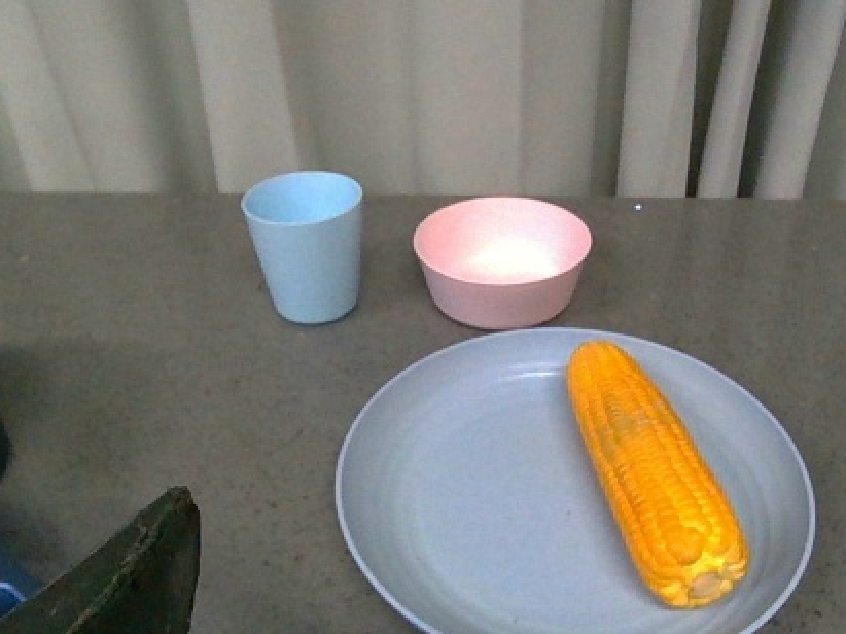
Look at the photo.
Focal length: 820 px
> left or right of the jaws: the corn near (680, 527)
right
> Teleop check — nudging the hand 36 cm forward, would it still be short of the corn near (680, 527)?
No
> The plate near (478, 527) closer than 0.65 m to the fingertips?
Yes
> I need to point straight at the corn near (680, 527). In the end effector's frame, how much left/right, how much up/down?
Right by 7.9 cm and down by 17.3 cm
